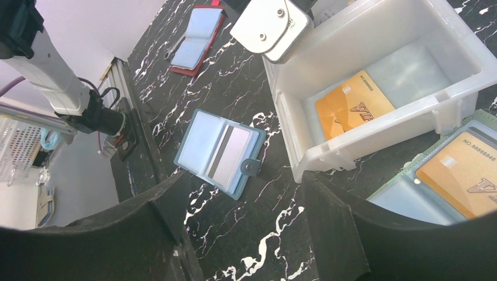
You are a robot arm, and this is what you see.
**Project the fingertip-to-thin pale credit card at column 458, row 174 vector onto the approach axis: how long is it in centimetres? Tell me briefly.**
Around 3.2cm forward.

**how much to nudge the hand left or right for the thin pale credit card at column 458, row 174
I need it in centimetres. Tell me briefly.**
Looks like 17.8cm to the right.

